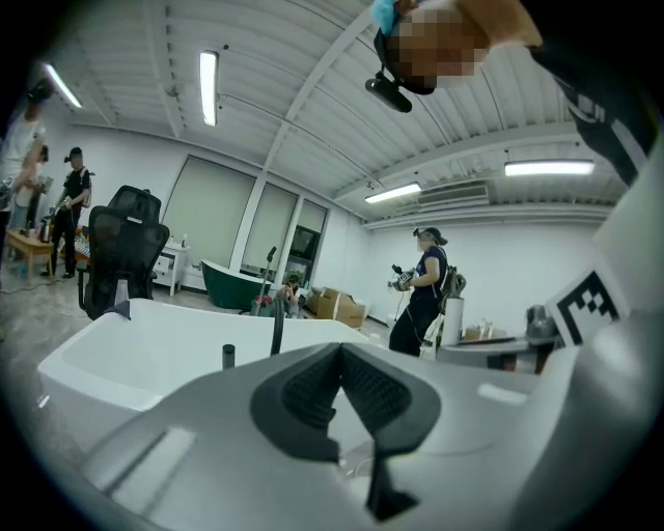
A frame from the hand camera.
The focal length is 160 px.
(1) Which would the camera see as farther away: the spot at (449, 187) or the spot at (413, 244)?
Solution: the spot at (413, 244)
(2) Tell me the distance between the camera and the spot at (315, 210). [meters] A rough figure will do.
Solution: roughly 3.7 m
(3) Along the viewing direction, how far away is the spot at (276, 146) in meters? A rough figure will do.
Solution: roughly 2.0 m
